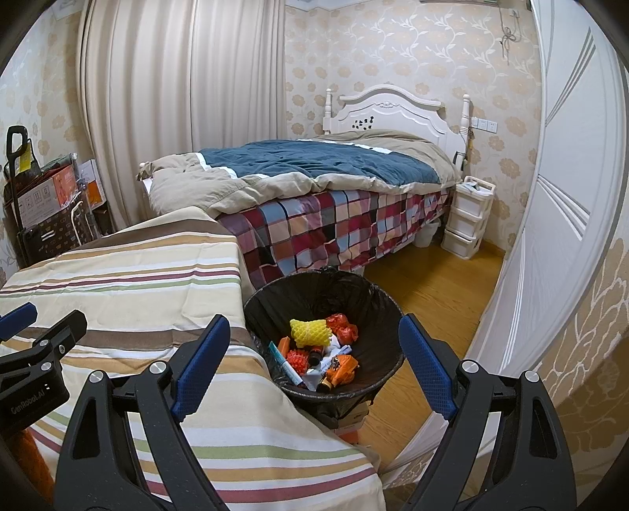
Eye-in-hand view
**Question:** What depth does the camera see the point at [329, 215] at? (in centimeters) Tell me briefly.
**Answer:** The depth of the point at [329, 215] is 78.9 cm.

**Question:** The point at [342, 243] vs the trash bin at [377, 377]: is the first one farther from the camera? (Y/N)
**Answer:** Y

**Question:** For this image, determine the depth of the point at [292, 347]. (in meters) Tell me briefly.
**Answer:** In this image, the depth of the point at [292, 347] is roughly 0.411 m.

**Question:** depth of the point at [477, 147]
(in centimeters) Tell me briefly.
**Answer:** The z-distance from the camera to the point at [477, 147] is 147.4 cm.

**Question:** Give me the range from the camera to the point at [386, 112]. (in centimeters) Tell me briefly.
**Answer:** From the lens, the point at [386, 112] is about 189.8 cm away.

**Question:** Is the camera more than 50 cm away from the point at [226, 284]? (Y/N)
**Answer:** N

